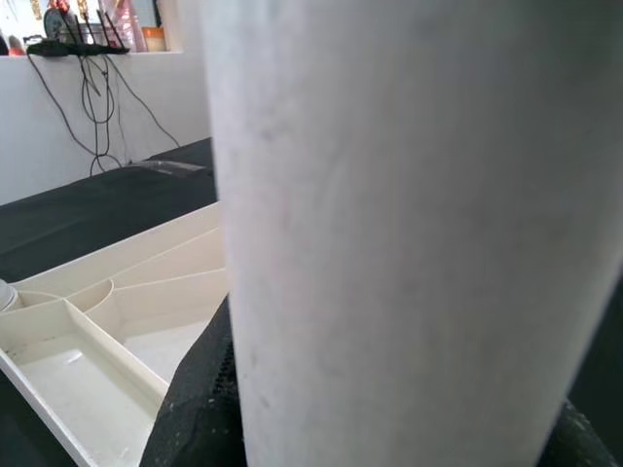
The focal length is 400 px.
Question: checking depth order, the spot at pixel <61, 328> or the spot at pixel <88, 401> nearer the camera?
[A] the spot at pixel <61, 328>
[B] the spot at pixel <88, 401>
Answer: B

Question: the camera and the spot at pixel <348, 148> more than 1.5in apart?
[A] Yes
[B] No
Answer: A

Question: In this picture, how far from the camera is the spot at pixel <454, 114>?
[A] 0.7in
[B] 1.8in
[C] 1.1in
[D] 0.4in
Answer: B

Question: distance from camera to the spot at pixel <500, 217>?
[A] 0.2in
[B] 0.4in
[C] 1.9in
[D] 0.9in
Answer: C

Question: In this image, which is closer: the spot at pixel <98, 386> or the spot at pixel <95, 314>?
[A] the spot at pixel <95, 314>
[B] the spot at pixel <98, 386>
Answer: B

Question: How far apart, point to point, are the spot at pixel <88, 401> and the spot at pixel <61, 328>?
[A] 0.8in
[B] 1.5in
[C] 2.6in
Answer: C

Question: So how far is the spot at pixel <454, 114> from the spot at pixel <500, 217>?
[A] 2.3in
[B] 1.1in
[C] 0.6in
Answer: C

